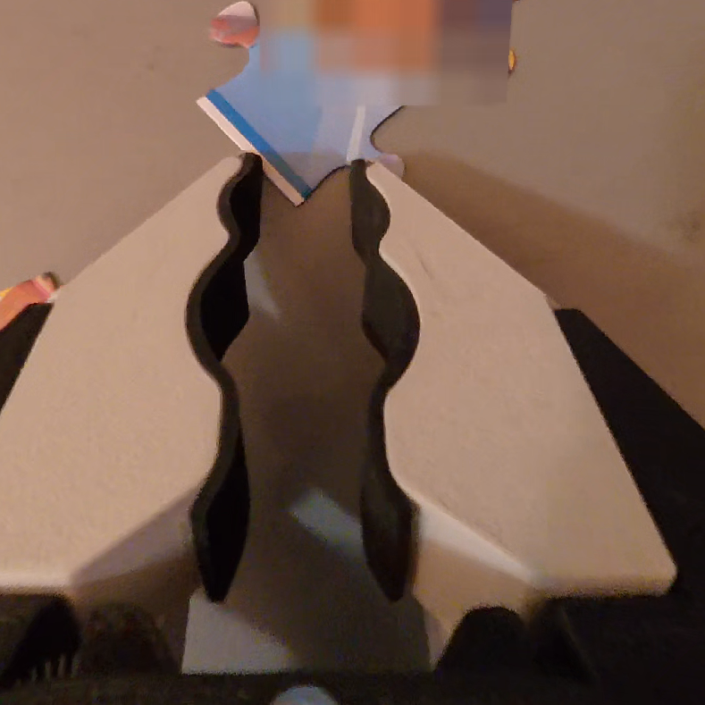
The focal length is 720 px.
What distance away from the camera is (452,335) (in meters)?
0.093

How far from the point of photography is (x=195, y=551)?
72 millimetres

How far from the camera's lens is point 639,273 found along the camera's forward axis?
0.165 metres

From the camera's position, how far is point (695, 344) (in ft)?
0.552

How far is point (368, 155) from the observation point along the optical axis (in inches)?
6.02

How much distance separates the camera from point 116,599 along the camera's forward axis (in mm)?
67
